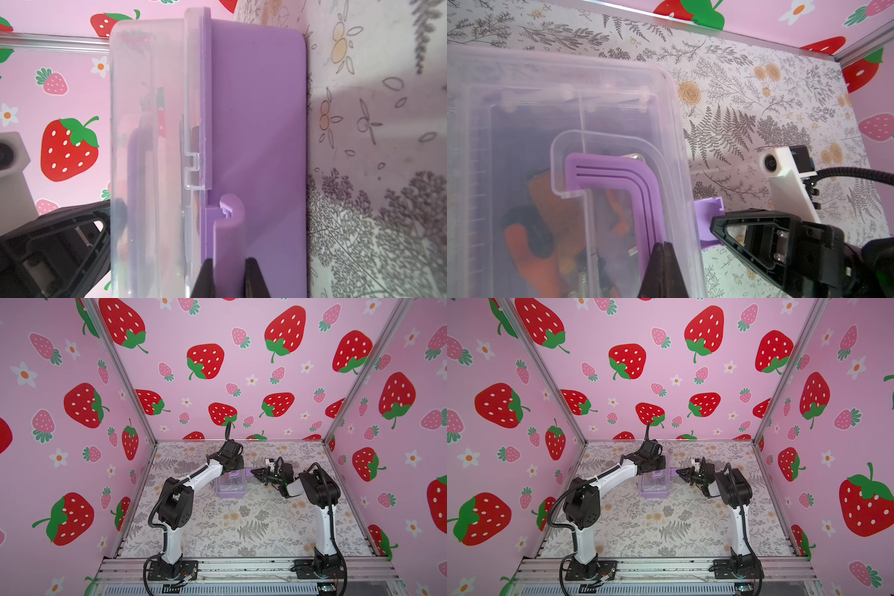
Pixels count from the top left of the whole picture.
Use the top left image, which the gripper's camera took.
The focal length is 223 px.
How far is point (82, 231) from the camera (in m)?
0.18
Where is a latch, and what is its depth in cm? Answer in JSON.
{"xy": [228, 226], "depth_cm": 7.8}
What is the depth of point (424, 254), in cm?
7.5
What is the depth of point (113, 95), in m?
0.14
